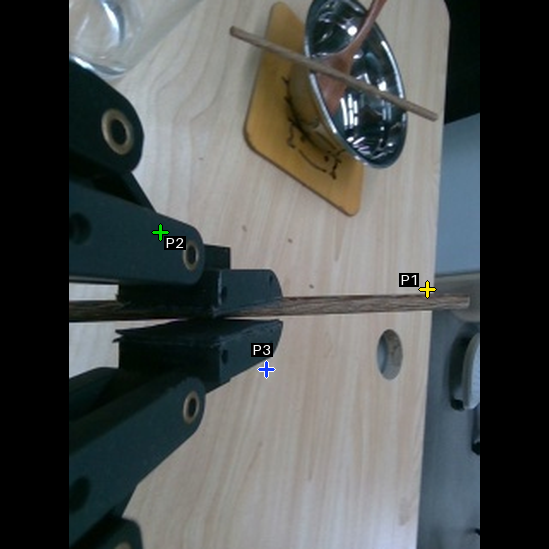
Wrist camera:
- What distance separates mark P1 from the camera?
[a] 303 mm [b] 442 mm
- b
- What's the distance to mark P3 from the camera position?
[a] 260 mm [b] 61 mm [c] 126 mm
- a
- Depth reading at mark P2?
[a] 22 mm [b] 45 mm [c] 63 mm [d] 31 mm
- c
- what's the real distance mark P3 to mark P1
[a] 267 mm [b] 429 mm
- a
